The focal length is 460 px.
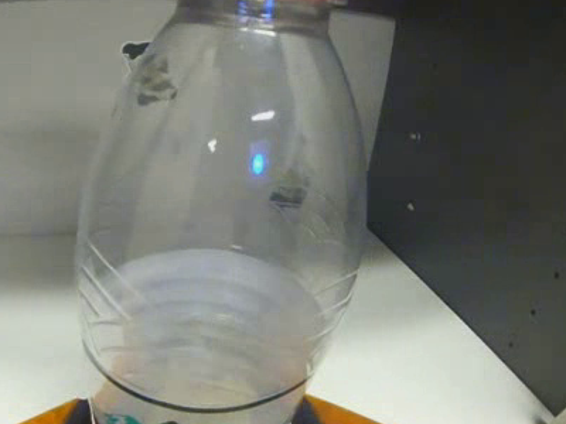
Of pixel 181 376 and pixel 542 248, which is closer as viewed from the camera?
pixel 181 376

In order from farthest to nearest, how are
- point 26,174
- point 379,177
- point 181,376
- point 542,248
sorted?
point 379,177, point 26,174, point 542,248, point 181,376

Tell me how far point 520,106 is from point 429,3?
12.1cm

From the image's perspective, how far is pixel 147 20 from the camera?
26.8cm

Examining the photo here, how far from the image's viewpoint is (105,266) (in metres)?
0.079

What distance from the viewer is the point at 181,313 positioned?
0.078 m

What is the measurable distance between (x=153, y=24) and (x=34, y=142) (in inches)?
5.01

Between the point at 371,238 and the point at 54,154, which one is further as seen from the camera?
the point at 371,238

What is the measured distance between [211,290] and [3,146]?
277 millimetres

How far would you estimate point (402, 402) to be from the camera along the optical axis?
230 millimetres

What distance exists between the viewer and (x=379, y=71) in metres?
0.357

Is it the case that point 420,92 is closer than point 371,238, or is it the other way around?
point 420,92

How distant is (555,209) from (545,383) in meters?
0.115

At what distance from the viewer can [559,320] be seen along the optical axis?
0.718 feet

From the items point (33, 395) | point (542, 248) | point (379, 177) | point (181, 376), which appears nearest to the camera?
point (181, 376)

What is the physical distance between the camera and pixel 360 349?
0.268 meters

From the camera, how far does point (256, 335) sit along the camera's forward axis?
82mm

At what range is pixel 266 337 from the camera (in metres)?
0.083

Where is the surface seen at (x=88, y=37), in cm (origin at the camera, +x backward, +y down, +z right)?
(-25.8, -13.3, -12.4)

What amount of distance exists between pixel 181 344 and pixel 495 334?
260mm

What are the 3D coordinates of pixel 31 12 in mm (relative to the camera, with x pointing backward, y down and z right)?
(-233, -150, -157)

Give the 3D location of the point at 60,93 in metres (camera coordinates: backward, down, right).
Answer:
(-0.271, -0.093, -0.149)

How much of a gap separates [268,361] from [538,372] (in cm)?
23.1
